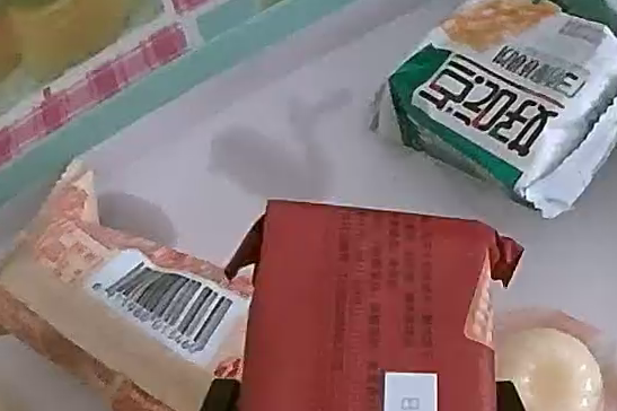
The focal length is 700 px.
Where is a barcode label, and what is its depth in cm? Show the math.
Location: (182, 308)
Endpoints: (148, 333), (179, 271)
Apparent size = √((179 - 148)² + (333 - 271)²) = 69 px
Actual size ≈ 1.8 cm
Distance = focal length · actual size / apparent size = 700 · 1.8 / 69 = 18.3 cm
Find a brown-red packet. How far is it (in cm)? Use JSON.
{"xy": [370, 405], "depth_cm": 10.0}
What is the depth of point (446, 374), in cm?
10.3
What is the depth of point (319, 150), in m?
0.22
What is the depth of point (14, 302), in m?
0.18
